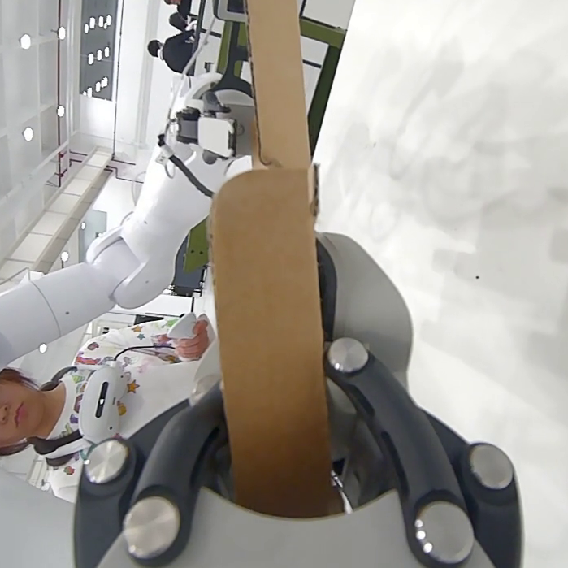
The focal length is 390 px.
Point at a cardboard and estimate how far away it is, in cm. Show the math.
Location: (262, 215)
Edges: (211, 239), (314, 232)
Apparent size = sqrt((314 - 211)^2 + (239 - 232)^2) = 103 px
Physical size ≈ 2.1 cm
Distance = focal length * physical size / apparent size = 390 * 2.1 / 103 = 8.0 cm
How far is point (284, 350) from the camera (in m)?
0.081
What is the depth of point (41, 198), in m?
5.913
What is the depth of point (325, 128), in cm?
61.3
